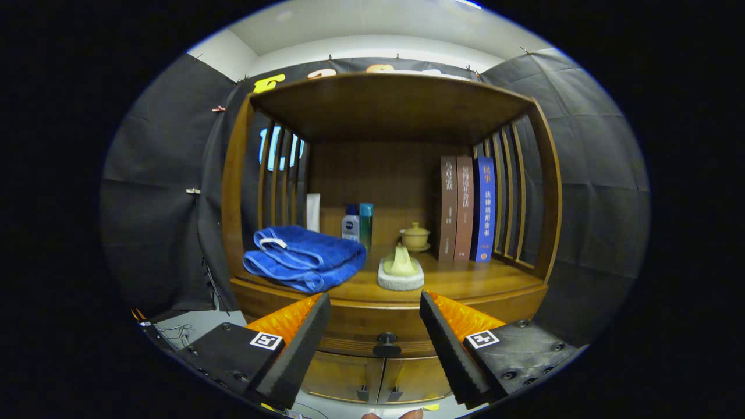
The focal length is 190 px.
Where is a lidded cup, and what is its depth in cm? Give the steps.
Pixel: (415, 237)
Opposite edges: (400, 237), (428, 237)
Apparent size = 428 − 400 = 28 px
Real size ≈ 7.5 cm
Distance = focal length × real size / apparent size = 190 × 7.5 / 28 = 50.9 cm
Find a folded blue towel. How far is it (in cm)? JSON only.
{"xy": [302, 256], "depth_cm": 28.3}
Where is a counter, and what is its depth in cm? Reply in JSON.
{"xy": [465, 286], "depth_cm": 26.6}
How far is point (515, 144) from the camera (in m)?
0.30
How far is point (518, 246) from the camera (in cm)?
31.0
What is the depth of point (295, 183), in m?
0.48
